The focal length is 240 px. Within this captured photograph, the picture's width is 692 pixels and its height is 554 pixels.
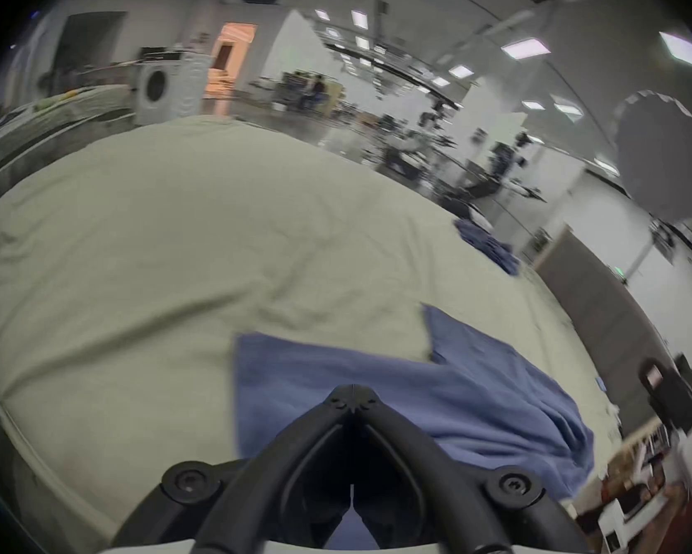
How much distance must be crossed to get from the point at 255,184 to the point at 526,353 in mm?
659

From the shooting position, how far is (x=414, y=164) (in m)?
3.718

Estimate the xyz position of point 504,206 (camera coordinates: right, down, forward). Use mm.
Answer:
(2486, -1143, 3055)

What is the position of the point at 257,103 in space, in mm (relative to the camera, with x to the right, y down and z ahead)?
(-2340, -4501, 4789)

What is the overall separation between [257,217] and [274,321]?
189 mm

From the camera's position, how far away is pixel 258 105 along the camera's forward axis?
15.185ft

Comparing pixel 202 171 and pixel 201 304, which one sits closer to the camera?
pixel 201 304

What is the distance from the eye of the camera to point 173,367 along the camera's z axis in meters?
0.143

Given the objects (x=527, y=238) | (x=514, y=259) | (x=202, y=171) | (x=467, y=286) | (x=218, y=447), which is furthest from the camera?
(x=527, y=238)

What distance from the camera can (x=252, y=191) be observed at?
0.387m

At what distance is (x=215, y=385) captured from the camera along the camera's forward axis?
5.94 inches

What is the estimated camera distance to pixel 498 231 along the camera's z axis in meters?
3.063

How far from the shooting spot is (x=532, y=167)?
2577 mm

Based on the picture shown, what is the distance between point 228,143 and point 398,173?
3792mm

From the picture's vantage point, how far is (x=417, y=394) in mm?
199

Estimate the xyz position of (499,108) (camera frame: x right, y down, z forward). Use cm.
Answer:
(386.1, -440.9, 415.5)

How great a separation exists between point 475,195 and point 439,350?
2813mm

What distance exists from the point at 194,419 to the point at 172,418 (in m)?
0.017

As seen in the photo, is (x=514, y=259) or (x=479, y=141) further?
(x=479, y=141)

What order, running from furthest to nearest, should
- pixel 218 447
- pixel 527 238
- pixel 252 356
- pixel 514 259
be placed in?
pixel 527 238, pixel 514 259, pixel 252 356, pixel 218 447

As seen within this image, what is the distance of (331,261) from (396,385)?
0.190 m

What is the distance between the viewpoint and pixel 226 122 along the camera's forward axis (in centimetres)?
74.2

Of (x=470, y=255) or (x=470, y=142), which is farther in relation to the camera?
(x=470, y=142)
